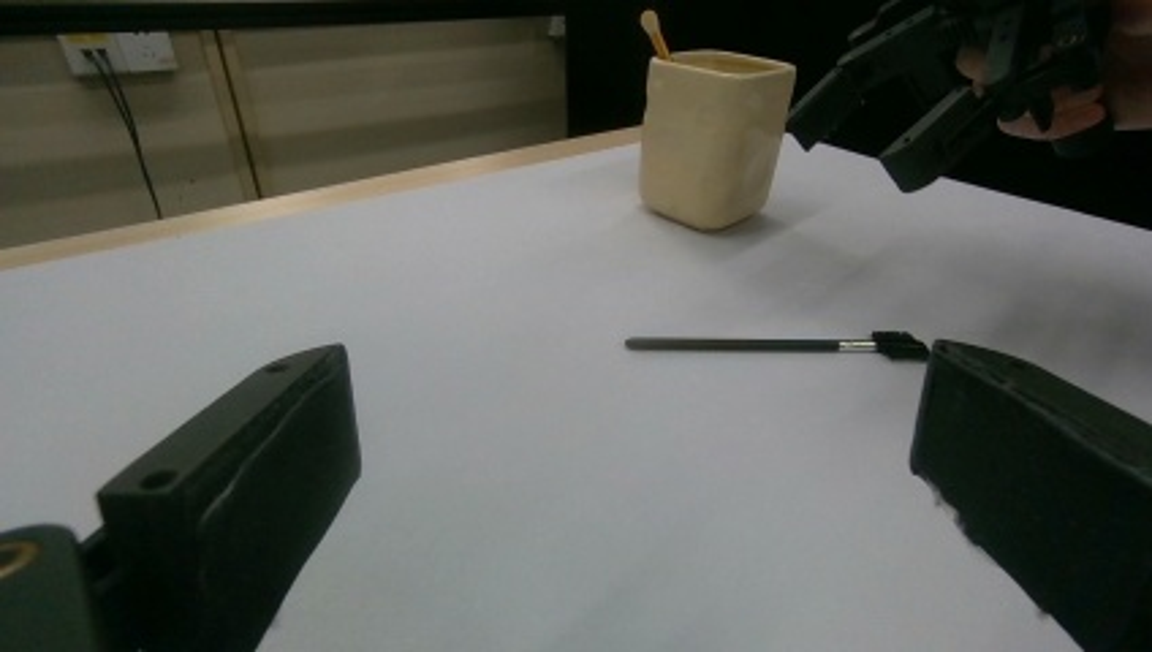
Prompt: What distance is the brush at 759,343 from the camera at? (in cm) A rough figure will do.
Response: 31 centimetres

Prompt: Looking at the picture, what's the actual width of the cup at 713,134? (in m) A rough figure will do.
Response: 0.10 metres

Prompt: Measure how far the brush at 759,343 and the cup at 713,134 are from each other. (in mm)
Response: 158 millimetres

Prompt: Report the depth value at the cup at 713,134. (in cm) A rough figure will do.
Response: 39 centimetres

